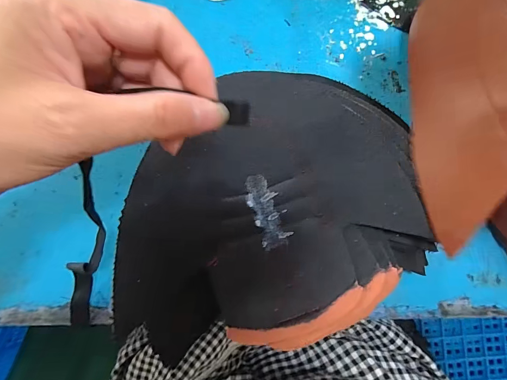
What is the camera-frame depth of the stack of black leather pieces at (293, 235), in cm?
20.8
